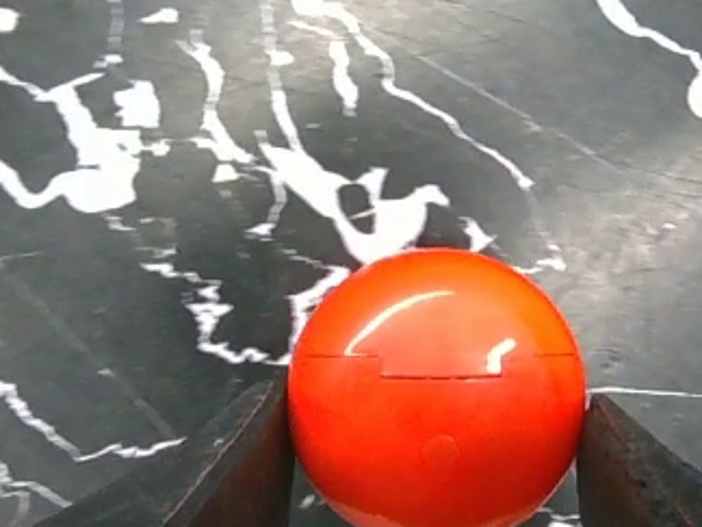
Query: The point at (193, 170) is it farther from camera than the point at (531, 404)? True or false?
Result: true
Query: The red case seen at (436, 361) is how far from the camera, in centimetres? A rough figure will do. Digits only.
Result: 13
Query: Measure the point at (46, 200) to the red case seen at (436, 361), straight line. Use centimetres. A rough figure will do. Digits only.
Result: 8
